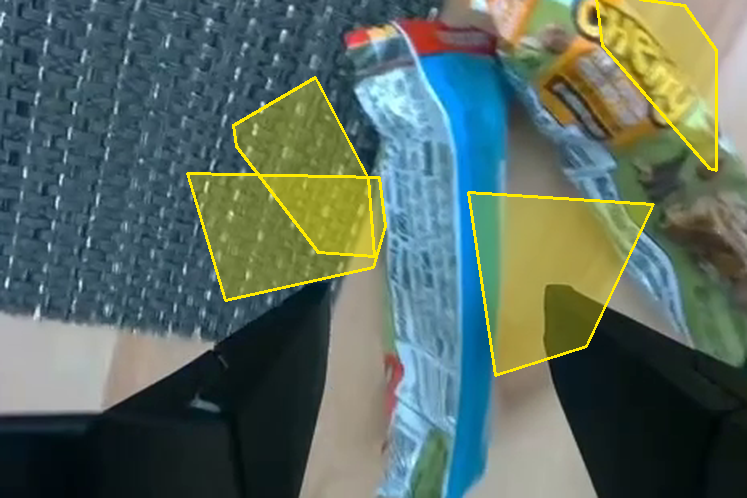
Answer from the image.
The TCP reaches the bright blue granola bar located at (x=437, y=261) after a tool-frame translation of 0.0 in left, 0.4 in up and 0.0 in forward.
